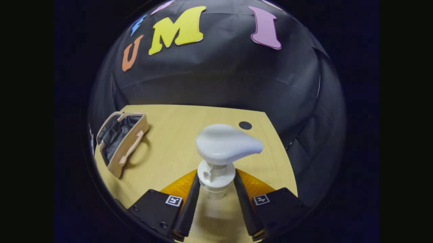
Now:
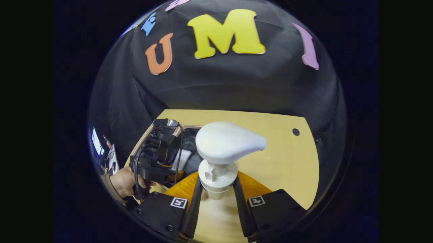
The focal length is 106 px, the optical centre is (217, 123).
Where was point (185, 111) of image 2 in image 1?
[138, 105]
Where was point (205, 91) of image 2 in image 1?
[153, 84]
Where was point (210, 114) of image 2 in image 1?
[155, 107]
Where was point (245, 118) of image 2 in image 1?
[184, 110]
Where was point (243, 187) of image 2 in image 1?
on the gripper
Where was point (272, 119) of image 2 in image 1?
[215, 111]
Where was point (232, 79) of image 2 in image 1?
[173, 70]
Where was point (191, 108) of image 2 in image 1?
[144, 103]
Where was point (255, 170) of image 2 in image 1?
[169, 163]
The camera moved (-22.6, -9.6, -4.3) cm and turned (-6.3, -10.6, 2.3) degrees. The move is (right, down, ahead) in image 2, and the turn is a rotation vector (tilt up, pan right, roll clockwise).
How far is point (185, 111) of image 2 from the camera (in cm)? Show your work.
In image 1: (138, 105)
Lens distortion: too large to triangulate
Depth ≈ 71.2 cm
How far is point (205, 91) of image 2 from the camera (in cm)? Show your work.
In image 1: (153, 84)
Lens distortion: too large to triangulate
Depth ≈ 58.2 cm
